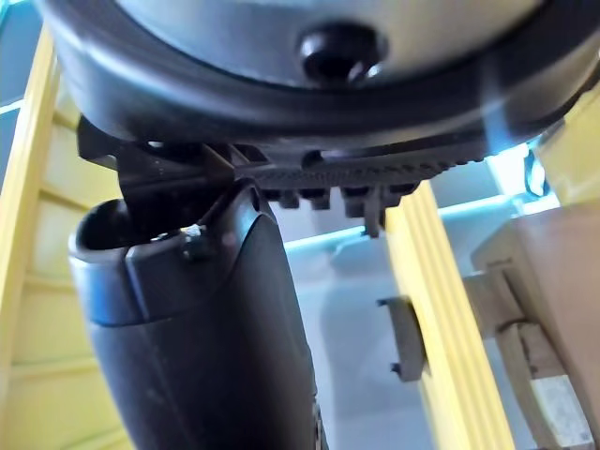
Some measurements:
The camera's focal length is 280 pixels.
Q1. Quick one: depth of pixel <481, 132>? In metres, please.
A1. 0.064 metres.

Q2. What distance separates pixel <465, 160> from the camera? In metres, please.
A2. 0.075 metres.

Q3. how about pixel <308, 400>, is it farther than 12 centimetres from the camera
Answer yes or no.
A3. No.

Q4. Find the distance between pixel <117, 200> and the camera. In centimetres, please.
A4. 7.3 centimetres.

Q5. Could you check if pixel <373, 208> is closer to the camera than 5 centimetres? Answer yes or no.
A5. No.

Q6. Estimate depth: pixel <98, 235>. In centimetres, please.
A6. 6.9 centimetres.

